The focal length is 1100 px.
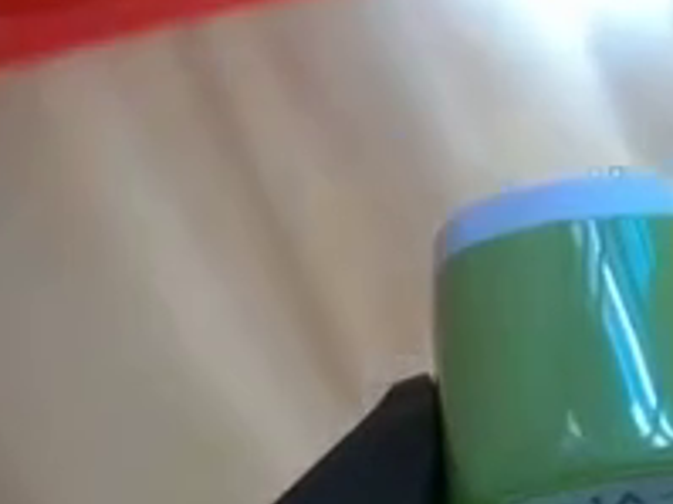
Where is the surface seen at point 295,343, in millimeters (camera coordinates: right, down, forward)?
(-7, 18, 224)

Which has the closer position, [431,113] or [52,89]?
[52,89]

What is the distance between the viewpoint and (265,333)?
8.66 inches

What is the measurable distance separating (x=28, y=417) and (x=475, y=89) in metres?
0.124

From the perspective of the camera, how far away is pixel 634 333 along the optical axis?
0.084 meters

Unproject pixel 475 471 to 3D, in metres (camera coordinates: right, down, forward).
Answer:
(0.011, 0.017, 0.083)

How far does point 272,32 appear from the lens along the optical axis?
22.3 cm

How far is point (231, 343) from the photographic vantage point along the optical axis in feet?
0.705

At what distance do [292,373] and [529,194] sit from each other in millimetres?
132

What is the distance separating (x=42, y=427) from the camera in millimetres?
192

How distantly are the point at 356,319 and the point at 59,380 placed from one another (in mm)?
64

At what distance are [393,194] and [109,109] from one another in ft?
0.219

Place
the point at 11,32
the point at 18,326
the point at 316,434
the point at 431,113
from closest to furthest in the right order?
the point at 11,32, the point at 18,326, the point at 316,434, the point at 431,113

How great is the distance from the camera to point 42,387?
0.192 m

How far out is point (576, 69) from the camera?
279mm

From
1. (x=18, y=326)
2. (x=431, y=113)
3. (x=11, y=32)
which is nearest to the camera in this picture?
(x=11, y=32)

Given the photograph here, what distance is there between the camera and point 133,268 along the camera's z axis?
203 mm

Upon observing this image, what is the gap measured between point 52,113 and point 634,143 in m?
0.162

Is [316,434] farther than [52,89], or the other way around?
[316,434]

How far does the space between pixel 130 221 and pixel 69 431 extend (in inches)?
1.48

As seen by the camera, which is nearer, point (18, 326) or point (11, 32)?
point (11, 32)

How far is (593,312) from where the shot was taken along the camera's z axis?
0.085m

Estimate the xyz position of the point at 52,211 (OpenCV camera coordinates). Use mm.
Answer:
(-46, -7, 194)
